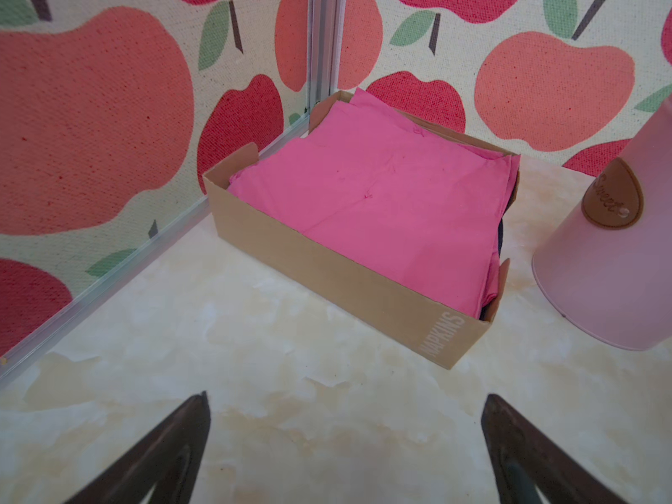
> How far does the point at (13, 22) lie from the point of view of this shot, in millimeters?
157 millimeters
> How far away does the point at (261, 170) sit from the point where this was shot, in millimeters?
237 millimeters
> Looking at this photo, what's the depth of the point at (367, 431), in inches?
6.4 inches
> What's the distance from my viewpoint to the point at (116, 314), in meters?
0.192 meters
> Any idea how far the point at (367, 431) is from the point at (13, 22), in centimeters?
28.9 centimeters
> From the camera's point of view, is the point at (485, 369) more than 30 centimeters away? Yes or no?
no
